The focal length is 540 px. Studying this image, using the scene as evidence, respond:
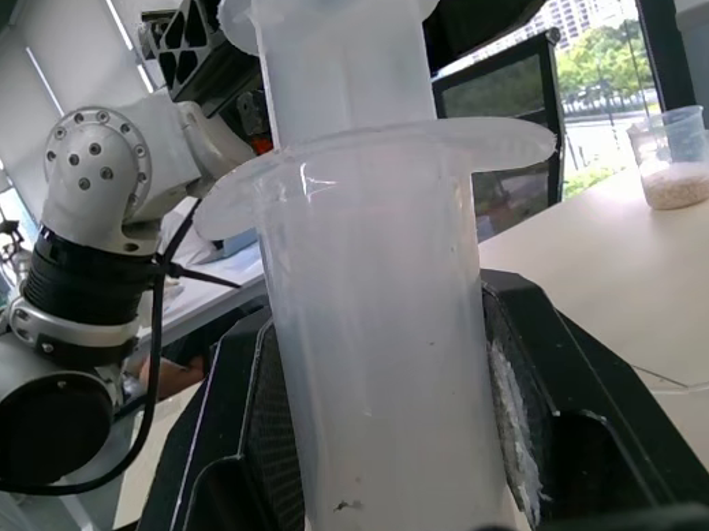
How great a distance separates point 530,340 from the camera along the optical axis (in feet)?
0.223

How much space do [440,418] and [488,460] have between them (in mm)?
10

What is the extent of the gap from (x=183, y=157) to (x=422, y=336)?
0.197 m

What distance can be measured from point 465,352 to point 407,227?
0.020m

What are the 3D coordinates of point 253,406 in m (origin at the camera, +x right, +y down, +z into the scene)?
(-0.013, 0.018, 0.067)

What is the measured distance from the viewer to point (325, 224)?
0.075 meters

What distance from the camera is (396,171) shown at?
2.94 inches

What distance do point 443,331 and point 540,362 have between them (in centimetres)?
1.6

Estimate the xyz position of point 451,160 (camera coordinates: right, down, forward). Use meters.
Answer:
(0.014, -0.015, 0.077)

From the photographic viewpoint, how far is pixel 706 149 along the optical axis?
1.799 ft

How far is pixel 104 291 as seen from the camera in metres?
0.259

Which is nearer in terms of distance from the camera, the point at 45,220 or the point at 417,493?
the point at 417,493

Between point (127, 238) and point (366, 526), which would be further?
point (127, 238)

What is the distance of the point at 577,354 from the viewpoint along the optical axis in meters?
0.065

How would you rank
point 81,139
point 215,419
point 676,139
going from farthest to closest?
point 676,139 > point 81,139 > point 215,419

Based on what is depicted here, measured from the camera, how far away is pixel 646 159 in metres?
0.565

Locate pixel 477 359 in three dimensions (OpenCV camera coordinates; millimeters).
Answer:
(18, 14, 79)

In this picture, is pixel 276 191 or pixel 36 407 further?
pixel 36 407

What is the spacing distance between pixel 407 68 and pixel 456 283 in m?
0.035

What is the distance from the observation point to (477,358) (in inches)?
3.10

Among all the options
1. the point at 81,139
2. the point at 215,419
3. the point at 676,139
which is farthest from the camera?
the point at 676,139

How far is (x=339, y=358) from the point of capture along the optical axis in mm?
77
